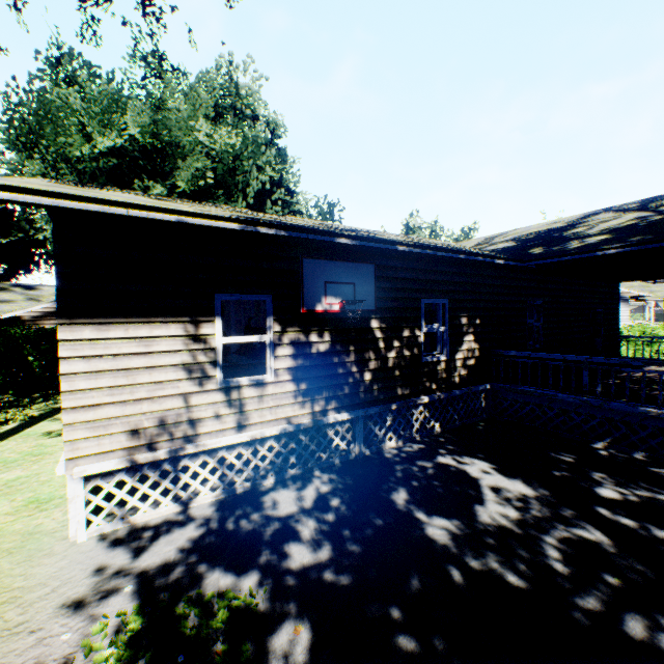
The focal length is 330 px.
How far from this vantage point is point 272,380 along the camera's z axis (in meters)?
6.21

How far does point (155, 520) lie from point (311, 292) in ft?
14.8

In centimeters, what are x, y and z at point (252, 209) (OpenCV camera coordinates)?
(-685, -1061, 2866)

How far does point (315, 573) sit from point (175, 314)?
4156mm

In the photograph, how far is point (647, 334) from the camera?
66.4 feet

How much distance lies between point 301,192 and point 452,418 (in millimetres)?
26031

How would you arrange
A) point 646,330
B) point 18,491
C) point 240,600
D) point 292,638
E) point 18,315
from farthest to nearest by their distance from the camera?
point 646,330, point 18,315, point 18,491, point 240,600, point 292,638

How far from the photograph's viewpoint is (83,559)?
4363mm

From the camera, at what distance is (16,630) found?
338 cm

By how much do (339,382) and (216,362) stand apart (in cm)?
261

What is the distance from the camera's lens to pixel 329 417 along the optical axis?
6.80 metres

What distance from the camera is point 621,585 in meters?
3.78

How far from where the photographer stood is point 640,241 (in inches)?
260

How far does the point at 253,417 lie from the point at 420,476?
3.42 meters

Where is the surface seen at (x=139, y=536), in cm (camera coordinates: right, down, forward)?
(-279, 297, 480)

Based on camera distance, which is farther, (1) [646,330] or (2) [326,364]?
(1) [646,330]

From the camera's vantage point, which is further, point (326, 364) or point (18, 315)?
point (18, 315)

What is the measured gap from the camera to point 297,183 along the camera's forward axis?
91.6 ft

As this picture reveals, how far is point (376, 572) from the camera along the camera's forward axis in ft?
13.3

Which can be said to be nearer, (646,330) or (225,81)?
(646,330)

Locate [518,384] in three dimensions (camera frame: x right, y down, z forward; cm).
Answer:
(565, 159, 1008)

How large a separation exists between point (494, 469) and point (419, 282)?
4.44m

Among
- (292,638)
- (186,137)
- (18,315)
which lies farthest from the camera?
(186,137)
